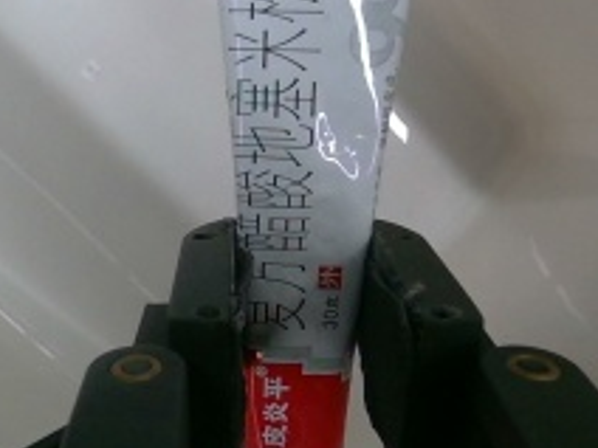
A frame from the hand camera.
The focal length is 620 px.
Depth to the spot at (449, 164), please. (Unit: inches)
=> 7.2
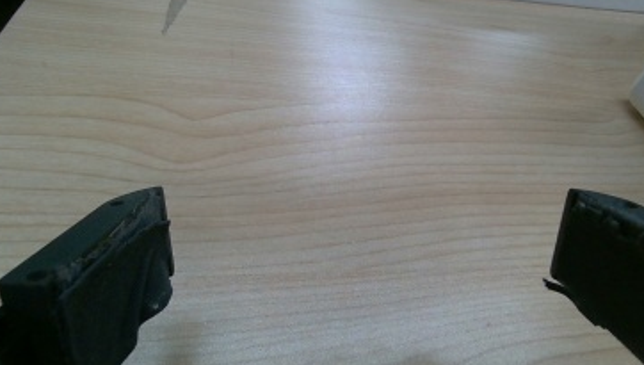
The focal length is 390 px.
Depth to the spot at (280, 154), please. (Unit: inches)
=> 6.2
